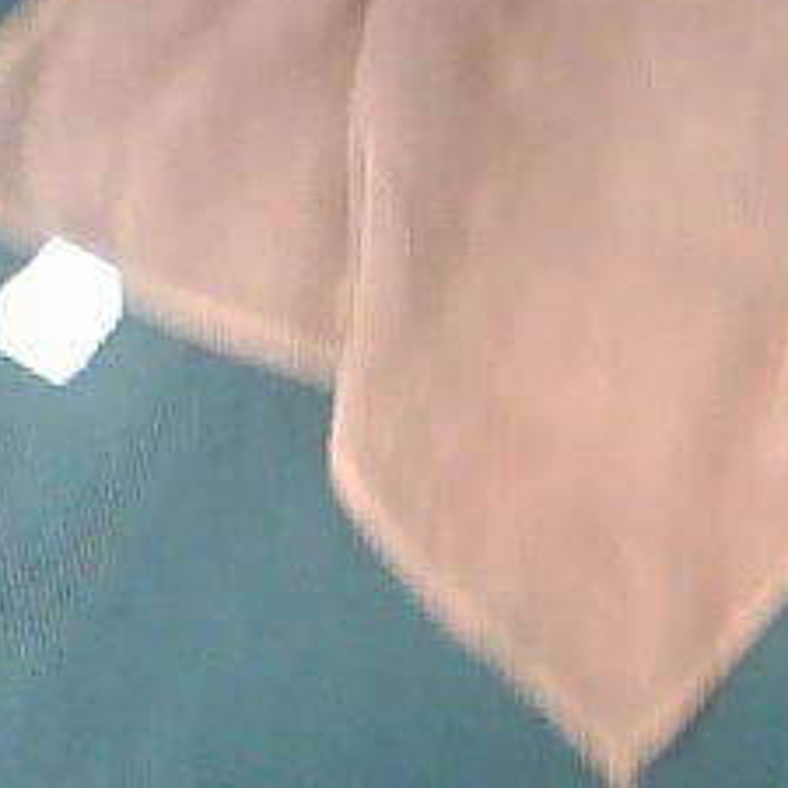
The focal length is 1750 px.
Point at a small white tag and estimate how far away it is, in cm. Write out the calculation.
Pixel: (61, 306)
Opposite edges: (16, 364), (96, 257)
Size in pixels = √((96 − 16)² + (364 − 257)²) = 134 px
Real size ≈ 3.8 cm
Depth = focal length × real size / size in pixels = 1750 × 3.8 / 134 = 49.6 cm
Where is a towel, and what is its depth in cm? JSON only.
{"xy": [635, 159], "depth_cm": 46.3}
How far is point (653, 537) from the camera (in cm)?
44.6
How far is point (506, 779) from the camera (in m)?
0.443
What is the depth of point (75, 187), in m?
0.497
